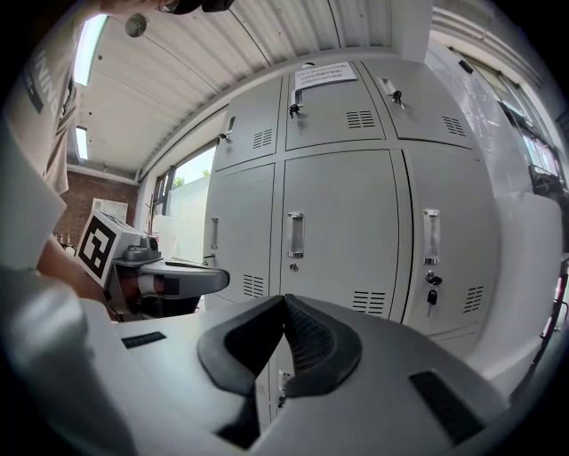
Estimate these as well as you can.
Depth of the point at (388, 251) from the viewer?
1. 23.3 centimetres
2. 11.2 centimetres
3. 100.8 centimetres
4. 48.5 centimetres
1
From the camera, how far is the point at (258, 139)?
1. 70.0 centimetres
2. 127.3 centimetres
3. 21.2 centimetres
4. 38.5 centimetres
4
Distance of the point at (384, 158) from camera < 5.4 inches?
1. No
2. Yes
1
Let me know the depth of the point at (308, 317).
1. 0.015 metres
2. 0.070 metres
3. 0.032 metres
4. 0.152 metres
2
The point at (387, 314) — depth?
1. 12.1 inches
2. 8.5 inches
2
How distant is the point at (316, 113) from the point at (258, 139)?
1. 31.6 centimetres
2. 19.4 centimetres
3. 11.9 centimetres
2
